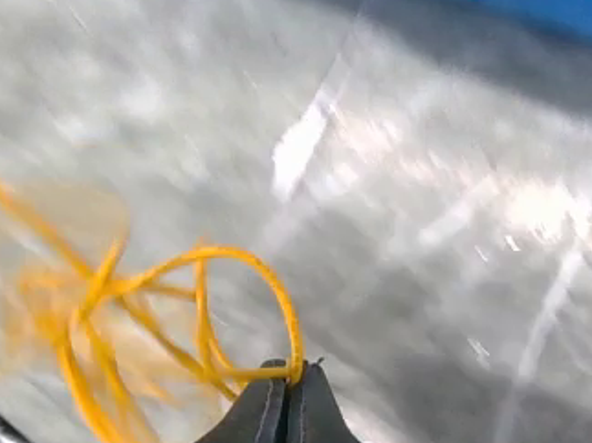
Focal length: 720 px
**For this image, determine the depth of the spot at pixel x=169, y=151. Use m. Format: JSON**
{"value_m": 0.224}

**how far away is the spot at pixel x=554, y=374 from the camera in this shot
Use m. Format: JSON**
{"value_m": 0.158}

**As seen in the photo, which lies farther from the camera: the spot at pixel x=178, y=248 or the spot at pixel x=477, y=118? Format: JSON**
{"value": "spot at pixel x=178, y=248"}

